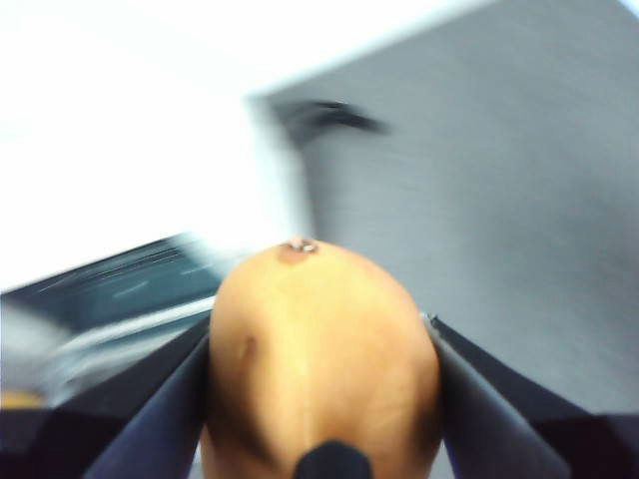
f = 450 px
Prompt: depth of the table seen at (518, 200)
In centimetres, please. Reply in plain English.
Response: The photo places the table seen at (518, 200) at a depth of 53.4 cm.

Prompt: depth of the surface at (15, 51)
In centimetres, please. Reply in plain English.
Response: The photo places the surface at (15, 51) at a depth of 62.0 cm.

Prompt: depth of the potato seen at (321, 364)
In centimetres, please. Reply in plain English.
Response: The photo places the potato seen at (321, 364) at a depth of 8.7 cm.

